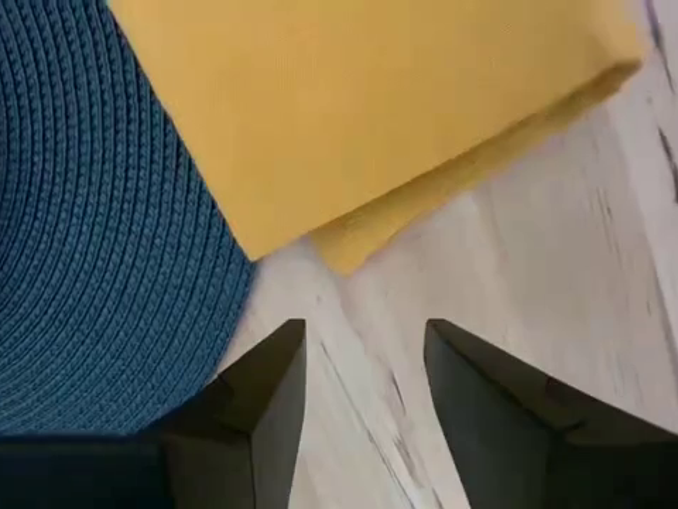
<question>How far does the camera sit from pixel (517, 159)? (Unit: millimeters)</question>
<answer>139 mm</answer>
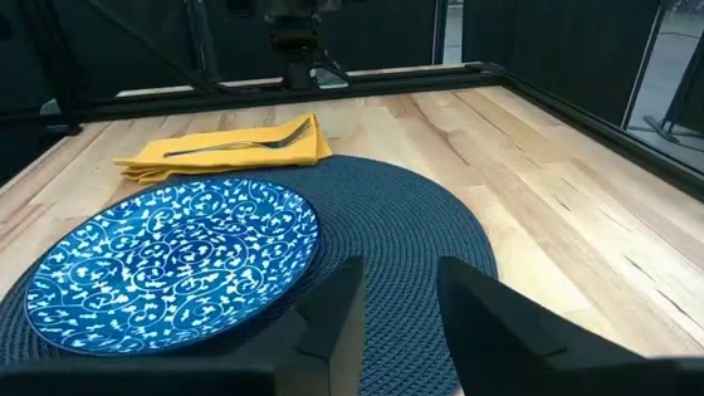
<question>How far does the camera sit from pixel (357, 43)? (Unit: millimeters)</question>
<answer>1453 mm</answer>
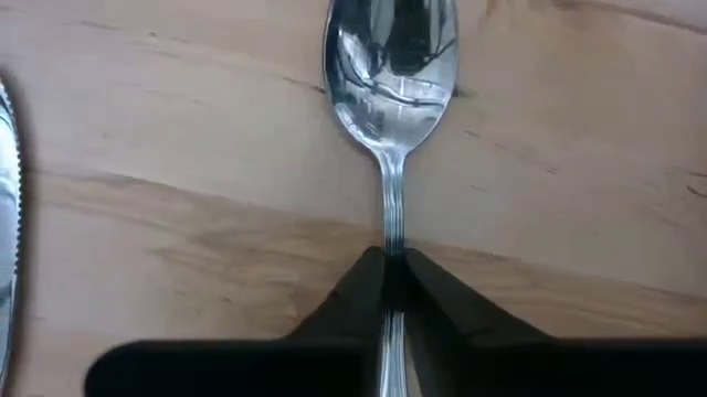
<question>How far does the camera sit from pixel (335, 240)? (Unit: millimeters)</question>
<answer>105 mm</answer>
